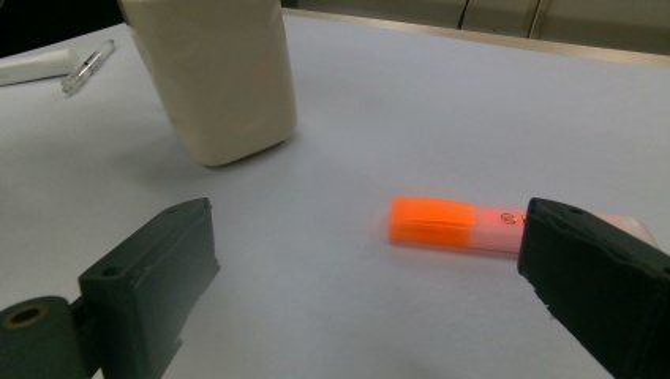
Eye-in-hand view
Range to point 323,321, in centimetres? Estimated at 14.8 centimetres.
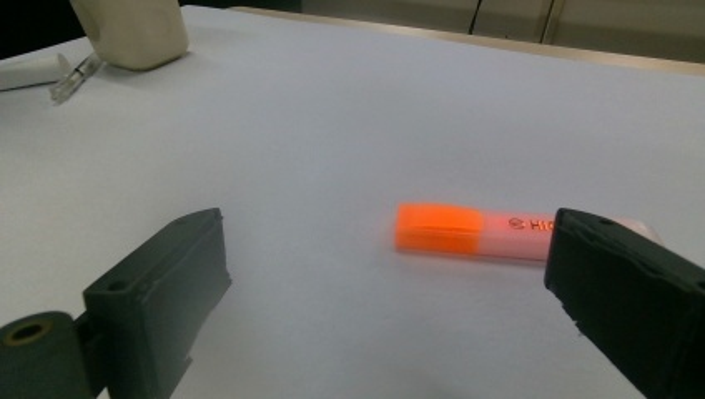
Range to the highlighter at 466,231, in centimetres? Estimated at 17.1 centimetres.
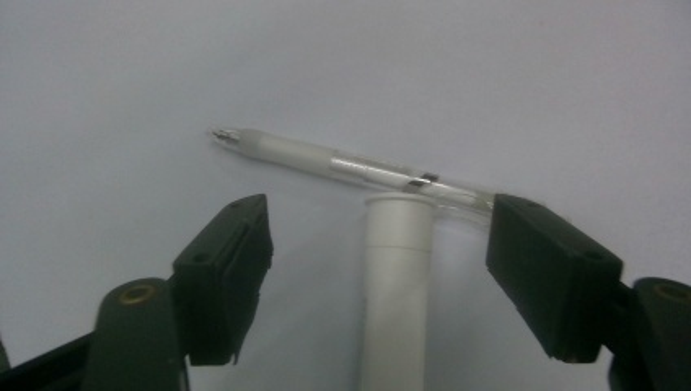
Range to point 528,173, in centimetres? Estimated at 14.8 centimetres.
